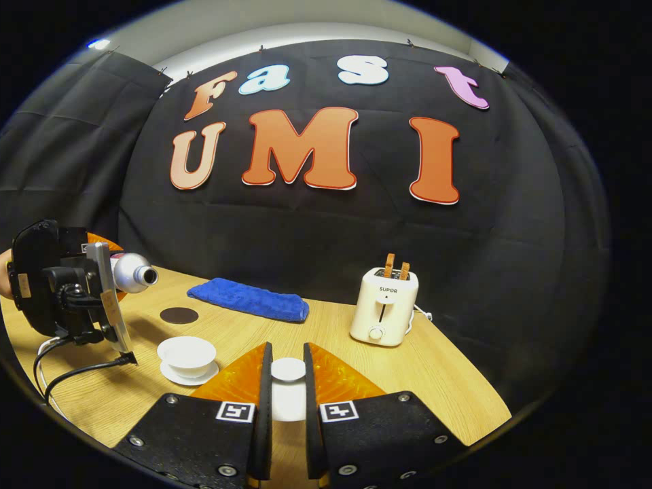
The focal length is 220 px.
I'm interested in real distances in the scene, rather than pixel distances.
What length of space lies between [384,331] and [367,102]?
689 millimetres

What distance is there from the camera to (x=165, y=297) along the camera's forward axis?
1.558 feet

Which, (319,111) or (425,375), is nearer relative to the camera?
(425,375)

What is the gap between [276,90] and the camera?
1.995 ft

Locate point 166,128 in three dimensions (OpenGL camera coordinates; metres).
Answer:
(-0.760, 0.693, -0.726)

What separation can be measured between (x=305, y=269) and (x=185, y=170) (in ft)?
2.175

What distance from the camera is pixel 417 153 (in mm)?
502

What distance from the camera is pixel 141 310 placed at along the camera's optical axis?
0.361 meters

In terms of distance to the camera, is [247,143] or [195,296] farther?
[247,143]

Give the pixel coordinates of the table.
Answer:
(446, 380)

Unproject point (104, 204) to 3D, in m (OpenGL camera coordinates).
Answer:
(-1.053, 0.240, -0.621)

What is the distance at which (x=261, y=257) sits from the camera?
0.661 metres

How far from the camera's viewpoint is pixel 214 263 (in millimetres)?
691

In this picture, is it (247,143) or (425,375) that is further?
(247,143)

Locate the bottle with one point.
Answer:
(131, 272)

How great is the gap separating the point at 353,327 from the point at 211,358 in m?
0.297

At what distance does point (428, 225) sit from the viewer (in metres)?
0.529

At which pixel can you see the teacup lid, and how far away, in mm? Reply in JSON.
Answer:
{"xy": [288, 382], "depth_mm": 97}

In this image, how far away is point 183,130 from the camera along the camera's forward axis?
711 millimetres

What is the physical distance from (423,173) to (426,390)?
535mm
